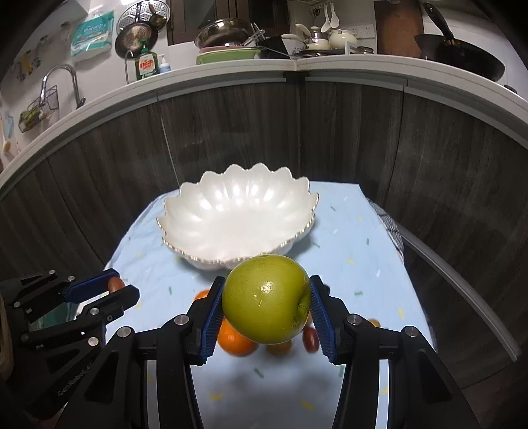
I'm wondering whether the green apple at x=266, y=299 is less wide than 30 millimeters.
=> no
